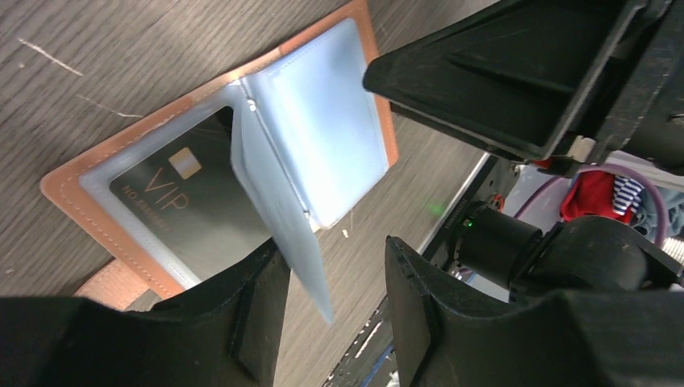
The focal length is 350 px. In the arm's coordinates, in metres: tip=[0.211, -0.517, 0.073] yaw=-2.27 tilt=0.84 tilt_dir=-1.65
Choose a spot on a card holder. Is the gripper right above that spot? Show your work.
Card holder: pixel (310, 153)
Going straight down, the gripper lands at: (290, 211)
Offset right in the image: about 0.016 m
Offset up in the image: about 0.026 m
Image right, in the arm's axes = (cos(yaw), sin(yaw)) = (cos(-2.27), sin(-2.27)) = (-0.644, -0.765)
Image up, in the arm's axes = (-sin(yaw), cos(yaw)) = (0.765, -0.644)
Move = offset right * image right + offset up * image up = 0.016 * (-0.644, -0.765) + 0.026 * (0.765, -0.644) = (0.010, -0.029) m
Goal = tip + move = (0.211, -0.517) + (0.010, -0.029) = (0.221, -0.546) m
Length of the move = sqrt(0.010^2 + (-0.029)^2) = 0.031 m
Lined up (within 0.02 m)? 0.031 >= 0.02, so no
